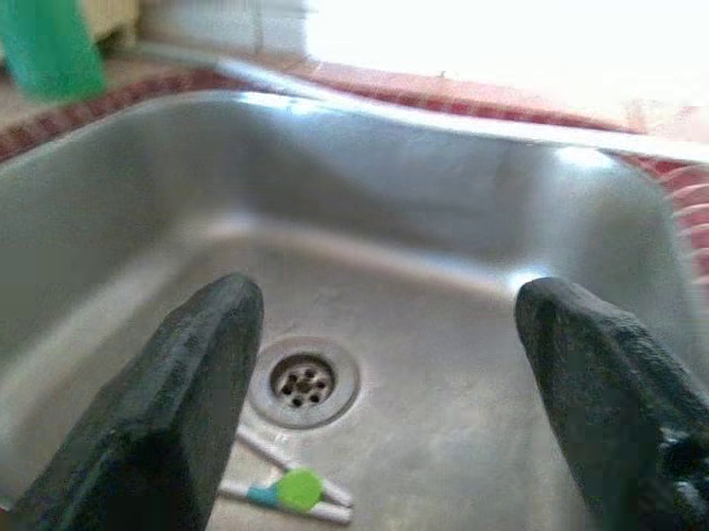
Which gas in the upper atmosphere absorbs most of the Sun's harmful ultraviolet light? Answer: Ozone
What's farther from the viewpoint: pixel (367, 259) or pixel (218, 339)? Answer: pixel (367, 259)
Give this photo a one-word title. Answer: Sink
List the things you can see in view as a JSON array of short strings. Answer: ["metal sink", "drain", "white sticks with a round green piece and a teal part", "green object in the background", "red tiled edging", "two dark gripper fingers"]
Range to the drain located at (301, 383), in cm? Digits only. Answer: 33.0
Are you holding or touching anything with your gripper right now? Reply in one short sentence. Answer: No, my gripper is open with nothing between its fingers.
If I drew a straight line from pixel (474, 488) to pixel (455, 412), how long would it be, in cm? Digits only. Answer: 5.1
